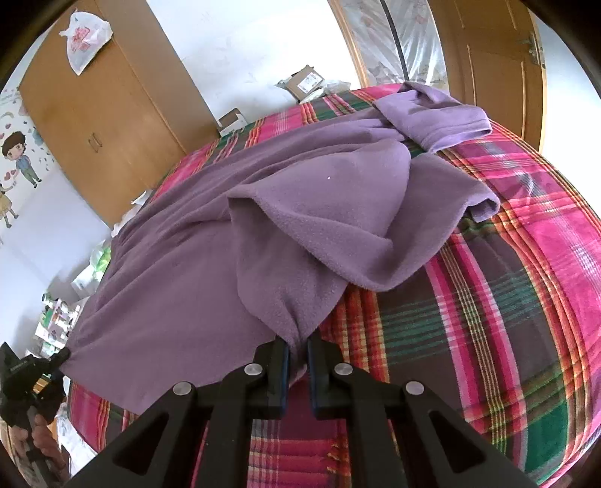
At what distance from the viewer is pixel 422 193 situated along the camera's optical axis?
159 mm

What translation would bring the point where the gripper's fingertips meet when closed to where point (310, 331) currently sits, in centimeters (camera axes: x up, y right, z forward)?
(0.1, 0.5, -1.4)

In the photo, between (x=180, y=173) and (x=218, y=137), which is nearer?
(x=180, y=173)

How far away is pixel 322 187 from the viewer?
0.465 feet

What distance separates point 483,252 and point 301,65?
4.811 ft

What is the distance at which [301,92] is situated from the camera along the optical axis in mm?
1014

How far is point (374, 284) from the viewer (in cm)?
12.7

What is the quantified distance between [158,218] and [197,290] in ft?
0.681

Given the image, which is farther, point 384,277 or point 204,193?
point 204,193

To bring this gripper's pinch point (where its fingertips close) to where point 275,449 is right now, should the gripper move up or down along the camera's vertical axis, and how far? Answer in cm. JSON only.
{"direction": "down", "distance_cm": 6.7}

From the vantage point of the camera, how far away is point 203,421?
63 mm

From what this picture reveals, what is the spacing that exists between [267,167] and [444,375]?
247 mm

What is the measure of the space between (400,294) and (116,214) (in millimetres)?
1555

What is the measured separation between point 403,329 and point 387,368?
0.024 meters

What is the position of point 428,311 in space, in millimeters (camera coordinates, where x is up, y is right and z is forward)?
(-27, 76, 117)

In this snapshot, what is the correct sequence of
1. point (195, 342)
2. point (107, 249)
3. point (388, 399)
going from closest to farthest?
point (388, 399)
point (195, 342)
point (107, 249)

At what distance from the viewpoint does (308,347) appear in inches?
3.87

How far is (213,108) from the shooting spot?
118.0 centimetres

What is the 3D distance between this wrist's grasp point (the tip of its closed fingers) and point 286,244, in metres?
0.052

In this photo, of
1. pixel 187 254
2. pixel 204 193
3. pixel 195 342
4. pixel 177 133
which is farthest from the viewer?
pixel 177 133

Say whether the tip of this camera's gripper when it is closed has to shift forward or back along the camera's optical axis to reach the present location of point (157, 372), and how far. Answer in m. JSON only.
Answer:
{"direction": "forward", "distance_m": 0.025}

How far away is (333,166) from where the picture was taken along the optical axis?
0.151 metres

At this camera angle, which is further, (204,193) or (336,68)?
(336,68)

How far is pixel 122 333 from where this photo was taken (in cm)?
19.6

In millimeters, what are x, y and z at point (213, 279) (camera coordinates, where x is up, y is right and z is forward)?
(-13, -74, 191)

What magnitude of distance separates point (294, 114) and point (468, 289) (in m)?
0.523

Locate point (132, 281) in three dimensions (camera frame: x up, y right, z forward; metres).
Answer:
(-0.022, -0.205, 0.230)
